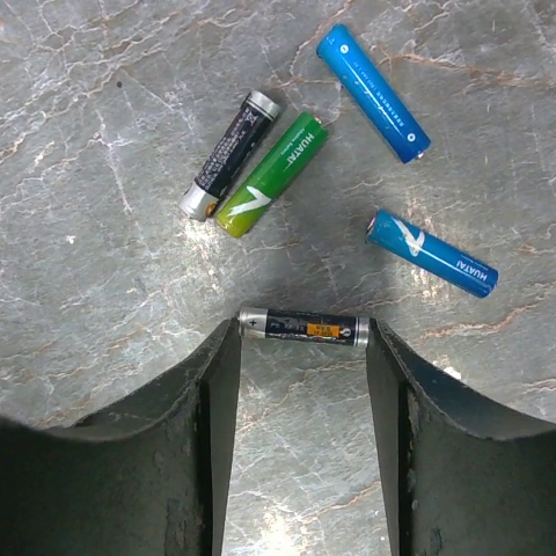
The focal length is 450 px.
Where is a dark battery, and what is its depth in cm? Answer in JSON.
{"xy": [260, 110], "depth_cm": 13.0}
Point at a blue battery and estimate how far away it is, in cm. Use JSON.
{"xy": [339, 51], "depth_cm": 12.6}
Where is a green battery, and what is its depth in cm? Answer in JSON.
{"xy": [304, 139], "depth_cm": 13.1}
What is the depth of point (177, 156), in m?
0.143
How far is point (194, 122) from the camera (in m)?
0.141
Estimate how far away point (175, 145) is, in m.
0.142
